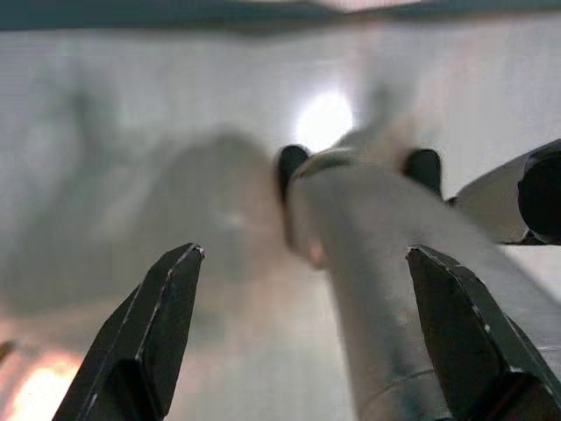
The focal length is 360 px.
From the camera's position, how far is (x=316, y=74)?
23.89 inches

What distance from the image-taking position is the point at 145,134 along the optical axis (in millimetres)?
588

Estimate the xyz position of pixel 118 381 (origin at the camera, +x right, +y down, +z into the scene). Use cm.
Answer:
(-3.0, 3.2, 6.5)

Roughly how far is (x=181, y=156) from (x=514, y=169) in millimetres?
473

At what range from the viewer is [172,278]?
86 millimetres

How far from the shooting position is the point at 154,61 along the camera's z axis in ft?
1.907

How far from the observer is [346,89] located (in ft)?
2.033

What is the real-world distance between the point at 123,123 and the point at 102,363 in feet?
1.925

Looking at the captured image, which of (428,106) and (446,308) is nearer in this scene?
(446,308)

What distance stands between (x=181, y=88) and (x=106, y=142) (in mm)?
152

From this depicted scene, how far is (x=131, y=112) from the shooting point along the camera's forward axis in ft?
1.898

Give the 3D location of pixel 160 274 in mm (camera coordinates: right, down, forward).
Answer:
(-29, 16, 86)

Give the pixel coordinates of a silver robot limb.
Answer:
(378, 273)

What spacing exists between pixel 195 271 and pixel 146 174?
53.4 cm

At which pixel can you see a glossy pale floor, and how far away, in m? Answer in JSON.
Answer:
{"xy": [115, 131], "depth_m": 0.581}

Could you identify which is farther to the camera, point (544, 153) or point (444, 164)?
point (444, 164)

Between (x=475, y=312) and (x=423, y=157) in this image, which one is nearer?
(x=475, y=312)

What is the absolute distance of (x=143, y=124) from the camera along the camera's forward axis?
0.584 metres

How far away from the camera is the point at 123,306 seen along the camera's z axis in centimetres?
7.7
